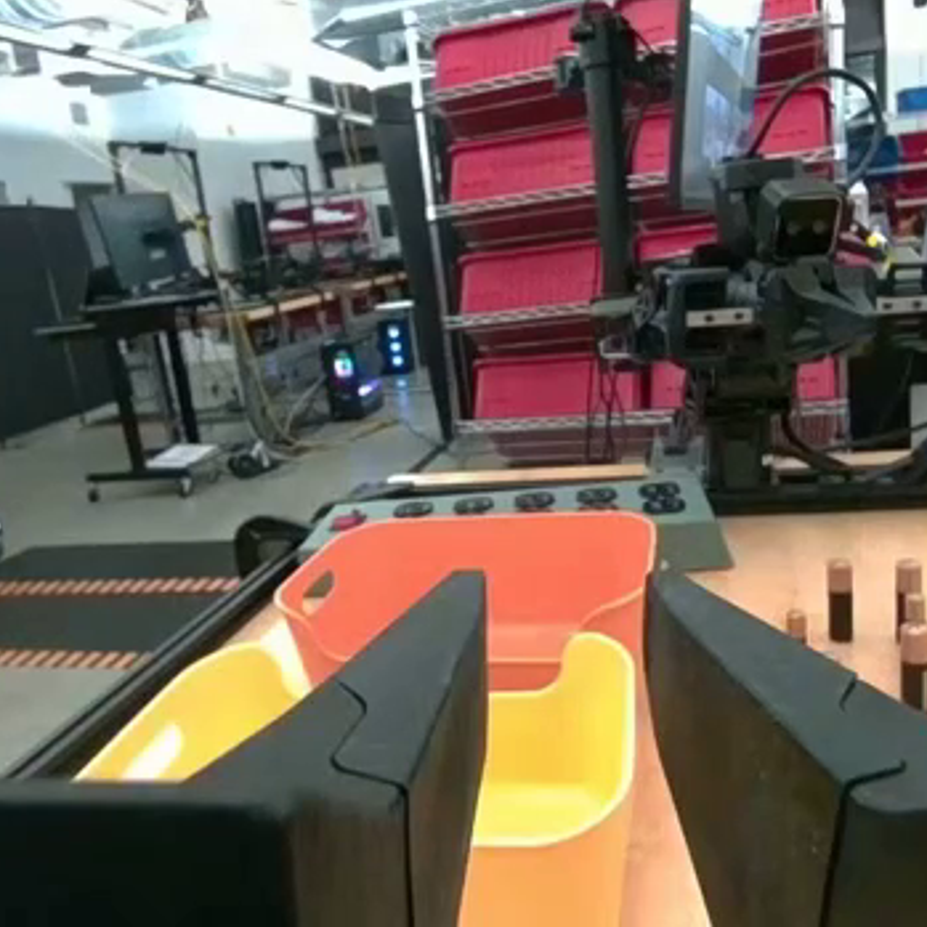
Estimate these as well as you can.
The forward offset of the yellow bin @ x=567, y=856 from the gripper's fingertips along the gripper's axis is 106mm.
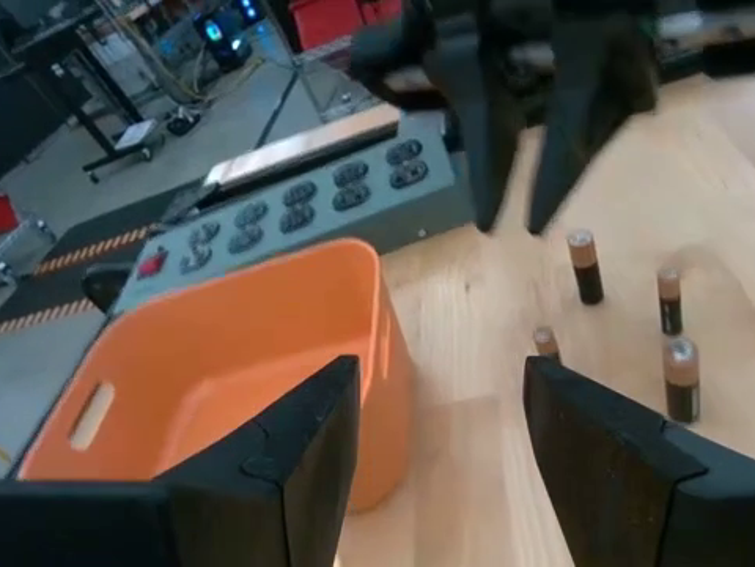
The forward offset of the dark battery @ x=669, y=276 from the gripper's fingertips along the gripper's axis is 138mm.
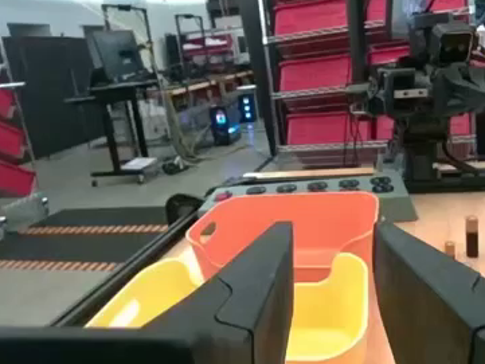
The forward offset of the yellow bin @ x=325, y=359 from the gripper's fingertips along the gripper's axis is 104mm.
